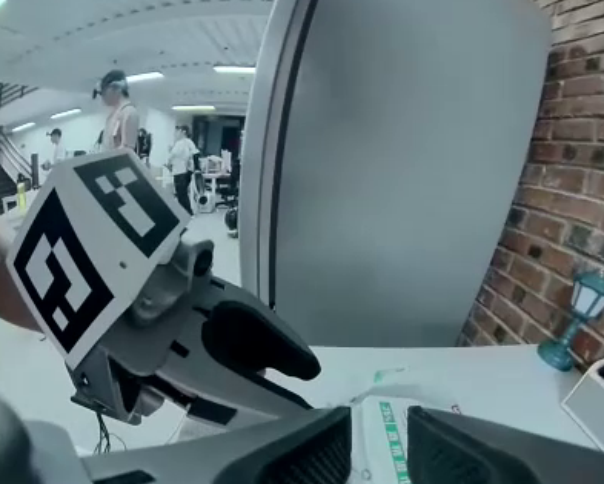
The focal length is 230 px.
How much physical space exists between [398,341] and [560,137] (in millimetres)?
630

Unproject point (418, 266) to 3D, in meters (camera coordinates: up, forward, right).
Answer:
(-0.045, 0.436, 0.237)

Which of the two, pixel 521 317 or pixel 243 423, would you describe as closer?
pixel 243 423

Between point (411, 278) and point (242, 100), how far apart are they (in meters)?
4.260

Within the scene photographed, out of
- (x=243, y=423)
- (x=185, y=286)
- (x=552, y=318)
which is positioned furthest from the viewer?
(x=552, y=318)

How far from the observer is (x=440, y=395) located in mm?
164

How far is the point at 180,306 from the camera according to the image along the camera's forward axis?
0.444 feet

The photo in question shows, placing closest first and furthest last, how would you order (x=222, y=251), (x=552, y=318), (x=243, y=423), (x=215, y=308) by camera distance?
1. (x=243, y=423)
2. (x=215, y=308)
3. (x=552, y=318)
4. (x=222, y=251)

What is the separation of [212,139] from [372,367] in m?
4.420

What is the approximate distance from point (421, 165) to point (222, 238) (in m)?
2.711

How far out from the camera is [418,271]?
43.9cm

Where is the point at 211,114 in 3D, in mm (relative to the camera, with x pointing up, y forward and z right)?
(2090, 3860, -1548)

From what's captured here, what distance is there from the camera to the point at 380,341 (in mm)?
491

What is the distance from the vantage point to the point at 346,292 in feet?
1.494

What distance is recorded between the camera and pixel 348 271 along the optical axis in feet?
1.452

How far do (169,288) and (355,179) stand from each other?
34.2cm

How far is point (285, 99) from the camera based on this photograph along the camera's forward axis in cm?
36.7

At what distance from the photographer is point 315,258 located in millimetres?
437

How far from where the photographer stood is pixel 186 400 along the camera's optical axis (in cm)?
10.4

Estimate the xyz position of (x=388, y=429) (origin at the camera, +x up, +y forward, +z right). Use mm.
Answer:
(-139, 128, 56)

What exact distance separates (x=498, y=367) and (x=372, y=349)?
0.201m

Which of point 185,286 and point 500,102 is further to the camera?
point 500,102

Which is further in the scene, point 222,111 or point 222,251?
point 222,111
